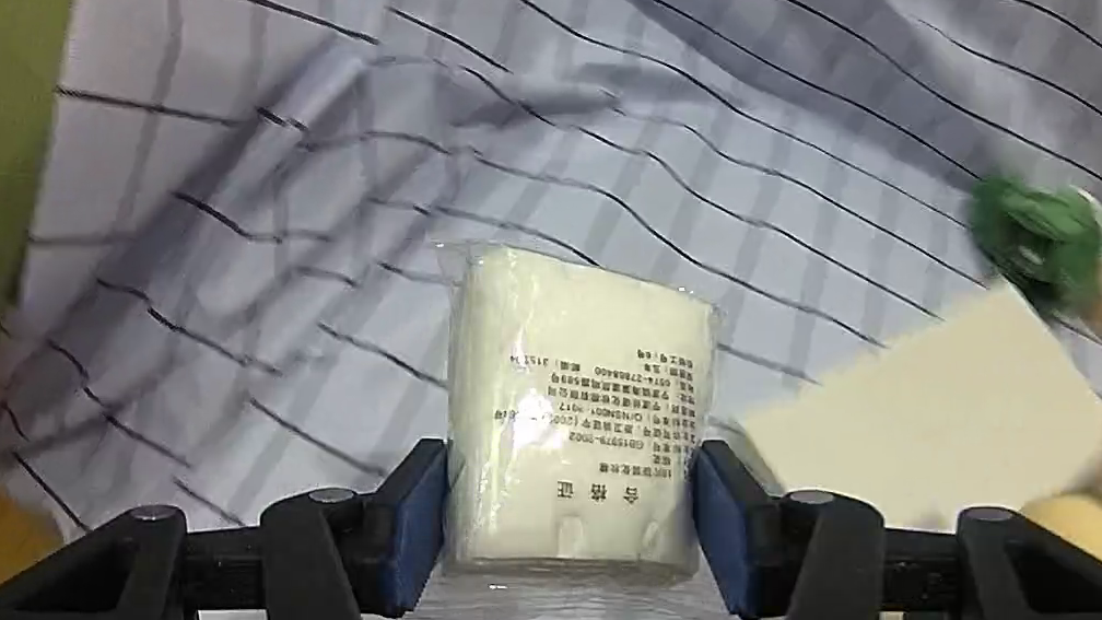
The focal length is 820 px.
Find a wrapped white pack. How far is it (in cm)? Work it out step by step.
Location: (571, 419)
Edge pixels: (571, 571), (581, 266)
Size in pixels = √((581 − 571)² + (571 − 266)²) = 305 px
Physical size ≈ 5.4 cm
Depth = focal length × physical size / size in pixels = 820 × 5.4 / 305 = 14.5 cm
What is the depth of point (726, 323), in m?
0.35
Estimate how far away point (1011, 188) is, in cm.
41.9
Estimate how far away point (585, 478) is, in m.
0.13
